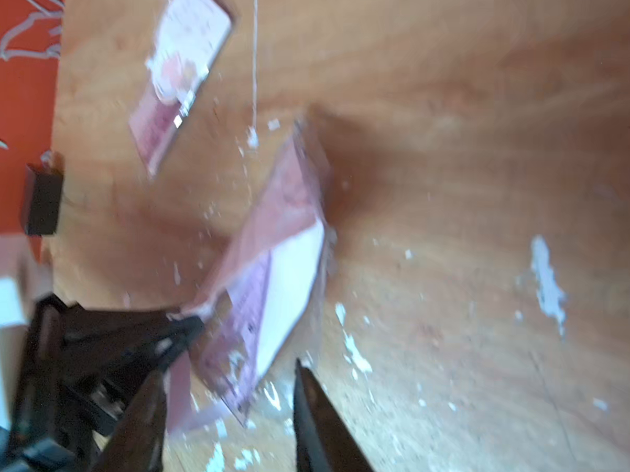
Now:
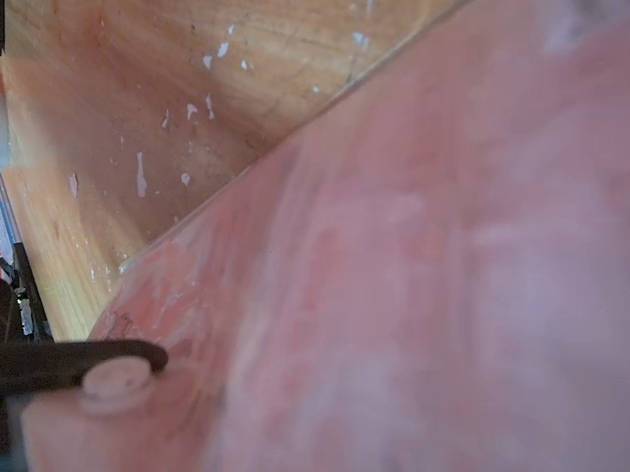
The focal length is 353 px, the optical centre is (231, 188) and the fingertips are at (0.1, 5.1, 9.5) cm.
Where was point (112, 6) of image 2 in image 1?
[157, 198]
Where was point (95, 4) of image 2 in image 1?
[146, 198]
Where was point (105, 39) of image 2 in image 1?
[152, 213]
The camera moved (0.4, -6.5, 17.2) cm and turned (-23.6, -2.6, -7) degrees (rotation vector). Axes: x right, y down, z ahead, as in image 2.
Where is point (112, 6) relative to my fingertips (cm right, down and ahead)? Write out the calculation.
Same point in image 1: (157, 198)
Lens distortion: small
Without the rotation = (157, 198) rotated by (23.6, 2.6, 7) degrees = (177, 37)
Parallax in x = 177 - 112 = 65 px
Pixels from centre = 177 - 231 = -54 px
Depth = (focal length * move right - pixels from centre * move ahead) / parallax = (353 * 0.4 - (-54) * 17.2) / 65 = (141.2 - (-928.8)) / 65 = 1070 / 65 = 16.5 cm
Right of the camera ~ -5.5 cm
Down from the camera ~ -8.0 cm
From the fingertips = (right, down, depth) - fingertips = (-5.5, -8.0, 16.5) - (0.1, 5.1, 9.5) = (-5.6, -13.1, 7.0) cm
Between the fingers? no
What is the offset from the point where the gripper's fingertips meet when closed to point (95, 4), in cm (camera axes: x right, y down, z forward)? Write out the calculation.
Same point in image 1: (146, 198)
Lens distortion: small
Without the rotation = (146, 198) rotated by (23.6, 2.6, 7) degrees = (165, 36)
Parallax in x = 165 - 95 = 70 px
Pixels from centre = 165 - 231 = -66 px
Depth = (focal length * move right - pixels from centre * move ahead) / parallax = (353 * 0.4 - (-66) * 17.2) / 70 = (141.2 - (-1135.2)) / 70 = 1276.4 / 70 = 18.2 cm
Right of the camera ~ -7.1 cm
Down from the camera ~ -8.9 cm
From the fingertips = (right, down, depth) - fingertips = (-7.1, -8.9, 18.2) - (0.1, 5.1, 9.5) = (-7.2, -14.0, 8.7) cm
Between the fingers? no
